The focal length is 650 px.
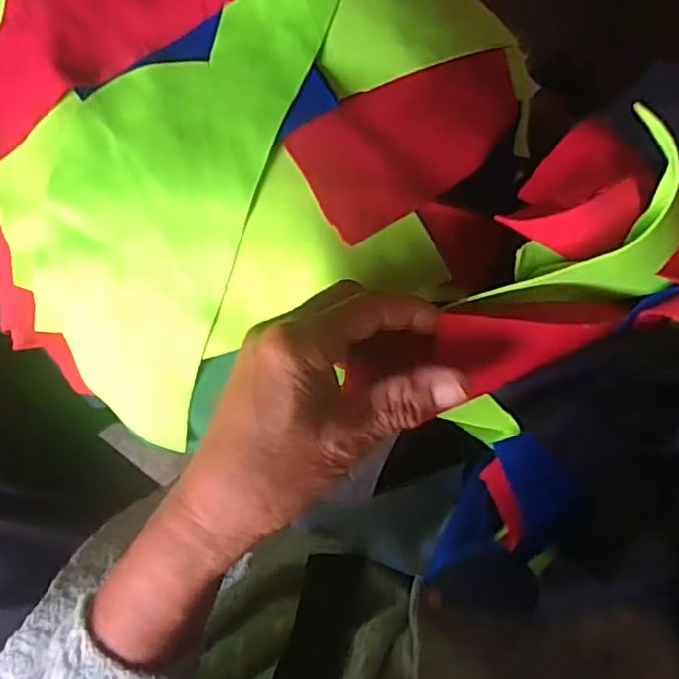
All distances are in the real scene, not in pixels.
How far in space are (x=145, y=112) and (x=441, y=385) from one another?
8.77 inches

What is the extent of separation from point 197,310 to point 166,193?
65 millimetres

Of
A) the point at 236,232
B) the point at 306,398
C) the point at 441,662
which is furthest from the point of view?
the point at 236,232

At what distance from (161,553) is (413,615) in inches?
5.18

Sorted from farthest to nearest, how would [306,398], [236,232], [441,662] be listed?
[236,232] → [441,662] → [306,398]

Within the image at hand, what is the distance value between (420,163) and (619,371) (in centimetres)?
14.7

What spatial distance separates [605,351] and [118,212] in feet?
0.83

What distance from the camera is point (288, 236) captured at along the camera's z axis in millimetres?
342

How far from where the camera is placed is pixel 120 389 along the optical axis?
0.38 meters

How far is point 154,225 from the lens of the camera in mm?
345

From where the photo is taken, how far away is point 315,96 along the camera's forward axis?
1.129 ft

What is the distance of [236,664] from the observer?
35.3cm

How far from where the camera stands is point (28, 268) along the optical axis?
36.5 centimetres

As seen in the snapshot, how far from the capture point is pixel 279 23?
352 millimetres

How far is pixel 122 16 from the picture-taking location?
1.183 ft

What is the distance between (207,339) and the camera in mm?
362

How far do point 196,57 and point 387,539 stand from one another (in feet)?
0.94

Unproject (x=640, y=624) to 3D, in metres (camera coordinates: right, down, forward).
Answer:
(0.153, 0.145, 0.346)

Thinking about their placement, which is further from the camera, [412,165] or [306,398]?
[412,165]

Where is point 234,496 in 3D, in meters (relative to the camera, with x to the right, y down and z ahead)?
(-0.042, 0.060, 0.254)

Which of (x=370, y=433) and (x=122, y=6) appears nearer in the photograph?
(x=370, y=433)

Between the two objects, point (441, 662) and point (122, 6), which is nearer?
point (441, 662)

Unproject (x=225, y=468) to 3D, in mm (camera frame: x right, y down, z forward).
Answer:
(-46, 51, 257)
